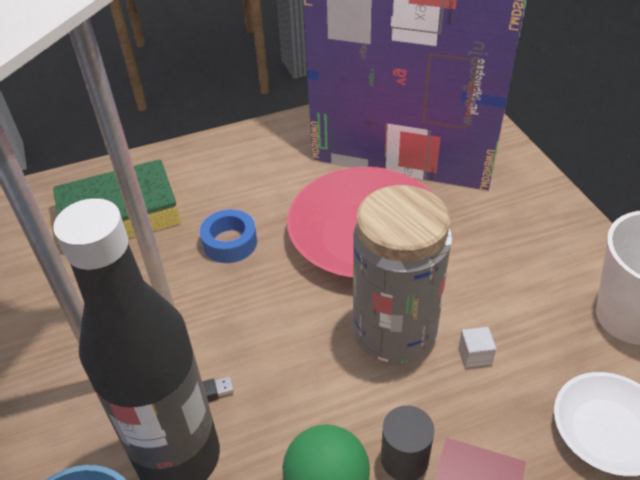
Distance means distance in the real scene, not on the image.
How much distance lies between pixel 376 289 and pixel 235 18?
7.228ft

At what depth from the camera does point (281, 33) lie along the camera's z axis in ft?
7.139

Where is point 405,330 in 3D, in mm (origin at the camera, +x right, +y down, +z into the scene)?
(61, 65, 494)

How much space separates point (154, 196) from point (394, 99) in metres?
0.235

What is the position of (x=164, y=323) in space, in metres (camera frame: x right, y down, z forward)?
(-0.083, 0.045, 0.368)

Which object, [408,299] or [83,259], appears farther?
[408,299]

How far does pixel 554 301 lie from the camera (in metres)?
0.568

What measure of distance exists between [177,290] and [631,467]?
1.217ft

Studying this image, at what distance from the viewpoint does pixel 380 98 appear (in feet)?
2.050

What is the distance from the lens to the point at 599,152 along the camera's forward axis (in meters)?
1.896

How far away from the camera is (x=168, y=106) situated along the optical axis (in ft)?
6.939

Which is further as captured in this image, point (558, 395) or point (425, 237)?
point (558, 395)

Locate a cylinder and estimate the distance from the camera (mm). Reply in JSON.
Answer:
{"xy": [406, 442], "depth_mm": 440}

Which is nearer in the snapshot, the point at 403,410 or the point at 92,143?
the point at 403,410

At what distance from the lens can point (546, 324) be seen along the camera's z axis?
553mm

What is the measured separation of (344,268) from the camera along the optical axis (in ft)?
1.913

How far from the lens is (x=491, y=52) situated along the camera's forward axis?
56.1 centimetres

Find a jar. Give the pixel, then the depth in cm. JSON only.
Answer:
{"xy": [399, 272], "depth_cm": 44.8}

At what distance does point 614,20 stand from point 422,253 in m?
2.296
